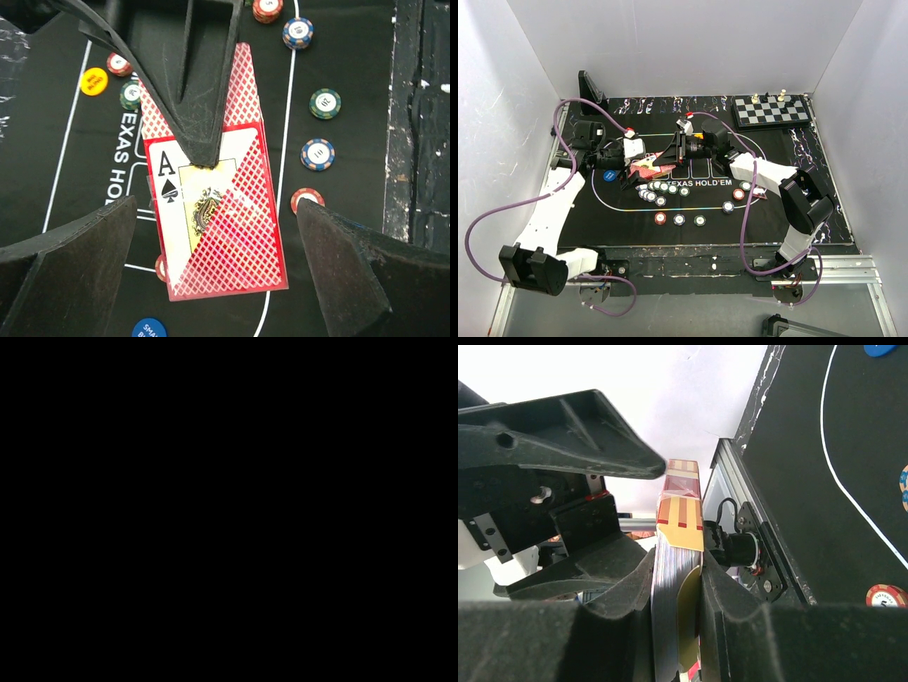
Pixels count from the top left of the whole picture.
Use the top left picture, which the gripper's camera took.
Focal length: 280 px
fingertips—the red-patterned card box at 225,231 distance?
Approximately 1.6 cm.

